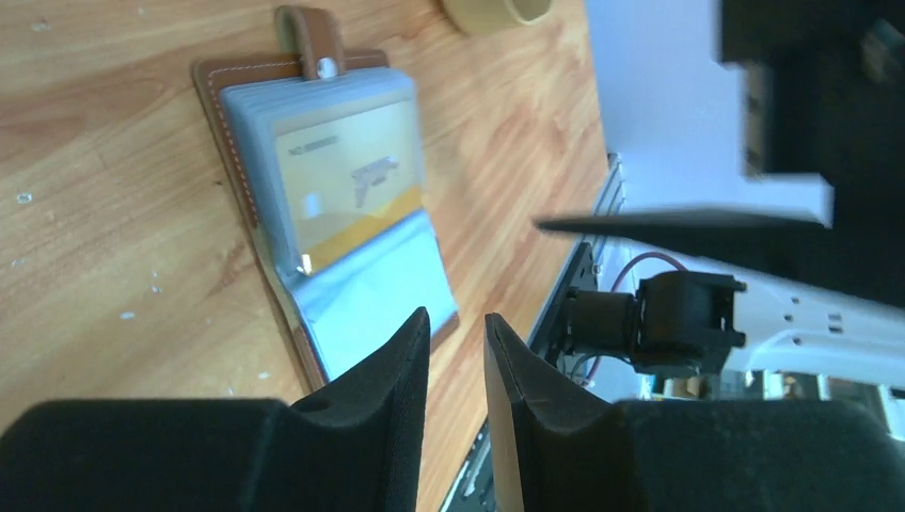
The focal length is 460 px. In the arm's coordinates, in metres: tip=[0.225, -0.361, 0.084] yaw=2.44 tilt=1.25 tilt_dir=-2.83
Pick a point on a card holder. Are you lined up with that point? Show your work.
Card holder: pixel (315, 59)
Going straight down, the gripper lands at: (316, 309)
Error right in the picture ≈ -0.009 m
Error up in the picture ≈ 0.099 m
Picture right, in the arm's axes = (cos(yaw), sin(yaw)) = (cos(2.44), sin(2.44)) = (-0.764, 0.645)
Picture up, in the arm's axes = (-sin(yaw), cos(yaw)) = (-0.645, -0.764)
Move = error right × picture right + error up × picture up = -0.009 × (-0.764, 0.645) + 0.099 × (-0.645, -0.764) = (-0.057, -0.081) m
New position = tip + move = (0.225, -0.361) + (-0.057, -0.081) = (0.168, -0.442) m
Distance to move = √((-0.057)² + (-0.081)²) = 0.099 m
Lined up (within 0.02 m)? 0.099 ≥ 0.02, so no
